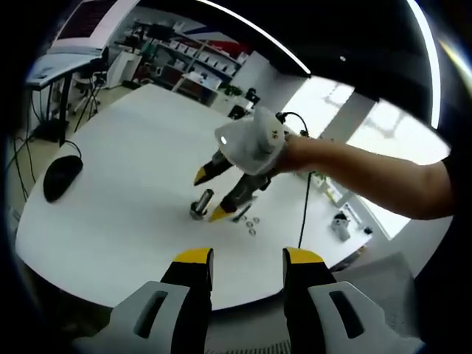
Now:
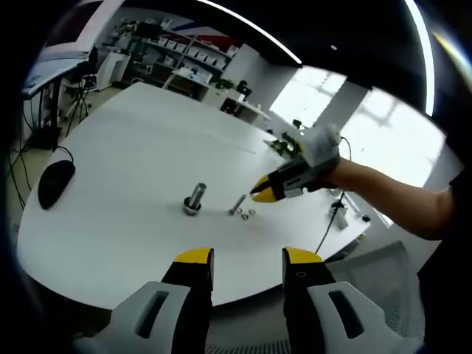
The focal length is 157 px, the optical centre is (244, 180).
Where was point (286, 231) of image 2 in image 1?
[289, 241]
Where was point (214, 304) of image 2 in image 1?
[213, 307]
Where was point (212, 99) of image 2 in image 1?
[221, 105]
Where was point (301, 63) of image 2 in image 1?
[310, 73]
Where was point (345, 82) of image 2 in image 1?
[353, 94]
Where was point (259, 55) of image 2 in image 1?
[269, 63]
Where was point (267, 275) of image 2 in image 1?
[268, 283]
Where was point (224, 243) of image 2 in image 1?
[228, 249]
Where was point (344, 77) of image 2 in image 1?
[352, 89]
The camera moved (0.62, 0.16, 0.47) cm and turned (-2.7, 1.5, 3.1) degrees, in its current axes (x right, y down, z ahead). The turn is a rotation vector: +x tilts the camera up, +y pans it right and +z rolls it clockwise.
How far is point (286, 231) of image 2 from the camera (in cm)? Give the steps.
In image 1: (289, 241)
Lens distortion: too large to triangulate
Depth by eye: about 41.6 cm
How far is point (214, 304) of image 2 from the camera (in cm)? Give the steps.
In image 1: (213, 307)
Lens distortion: too large to triangulate
Depth by eye: about 17.6 cm
